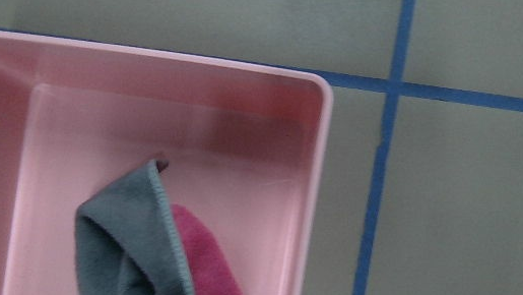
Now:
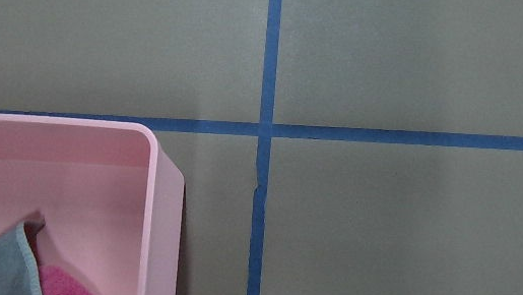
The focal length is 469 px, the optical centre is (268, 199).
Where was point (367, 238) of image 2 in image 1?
[484, 204]
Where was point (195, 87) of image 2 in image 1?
[325, 37]
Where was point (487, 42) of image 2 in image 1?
out of view
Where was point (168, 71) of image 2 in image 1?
[299, 18]
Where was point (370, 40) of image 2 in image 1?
[511, 2]
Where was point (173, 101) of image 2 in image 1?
[302, 49]
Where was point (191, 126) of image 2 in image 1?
hidden
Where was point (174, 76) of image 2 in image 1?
[304, 24]
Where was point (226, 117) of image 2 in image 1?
[355, 71]
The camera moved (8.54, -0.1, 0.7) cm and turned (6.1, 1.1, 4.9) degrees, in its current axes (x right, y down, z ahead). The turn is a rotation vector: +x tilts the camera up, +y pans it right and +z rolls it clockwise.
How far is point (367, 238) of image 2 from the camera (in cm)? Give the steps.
Same point in image 1: (484, 204)
Lens distortion: small
Corrected for the turn = (484, 204) rotated by (-6.1, -1.1, -4.9) degrees = (476, 236)
Shift in x = 476 - 367 = 109 px
Pixels from centre = 476 - 268 = 208 px
Depth = (focal length * move right - pixels from centre * move ahead) / shift = (469 * 8.54 - 208 * 0.7) / 109 = (4005.26 - 145.6) / 109 = 3859.66 / 109 = 35.4 cm
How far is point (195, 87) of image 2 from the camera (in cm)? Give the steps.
Same point in image 1: (325, 37)
Lens distortion: small
Corrected for the turn = (325, 37) rotated by (-6.1, -1.1, -4.9) degrees = (303, 88)
Shift in x = 303 - 195 = 108 px
Pixels from centre = 303 - 268 = 35 px
Depth = (focal length * move right - pixels from centre * move ahead) / shift = (469 * 8.54 - 35 * 0.7) / 108 = (4005.26 - 24.5) / 108 = 3980.76 / 108 = 36.9 cm
